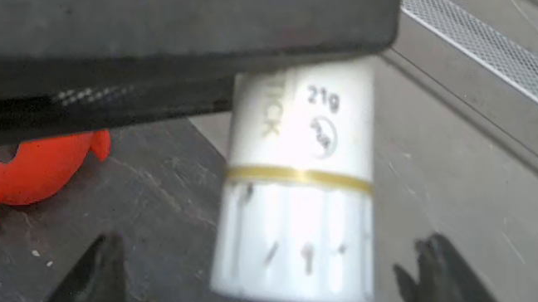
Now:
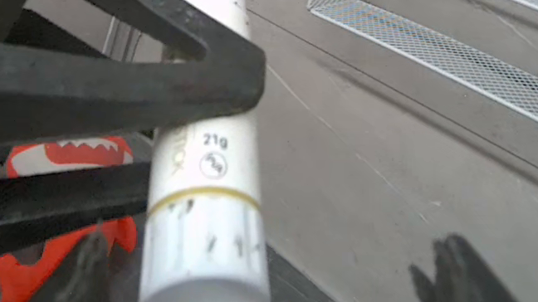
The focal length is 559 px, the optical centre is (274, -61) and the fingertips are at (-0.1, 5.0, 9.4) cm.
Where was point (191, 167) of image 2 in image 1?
[290, 134]
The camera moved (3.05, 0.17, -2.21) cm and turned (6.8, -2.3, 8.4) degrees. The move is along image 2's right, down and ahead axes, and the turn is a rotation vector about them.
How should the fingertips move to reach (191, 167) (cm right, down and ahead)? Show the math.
Match in image 1: (290, 134)
Lens distortion: small
With the camera's turn undone = (290, 134) rotated by (-6.8, 2.3, -8.4) degrees = (349, 206)
Parallax in x = 349 - 191 = 158 px
Pixels from centre = 349 - 274 = 75 px
Depth = (focal length * move right - pixels from centre * move ahead) / parallax = (559 * 3.05 - 75 * (-2.21)) / 158 = (1704.95 - (-165.75)) / 158 = 1870.7 / 158 = 11.8 cm
Right of the camera: about -1.7 cm
Down from the camera: about 4.5 cm
Offset = (right, down, depth) - fingertips = (-1.7, 4.5, 11.8) - (-0.1, 5.0, 9.4) = (-1.6, -0.5, 2.4) cm
Is that point where the fingertips would close? no
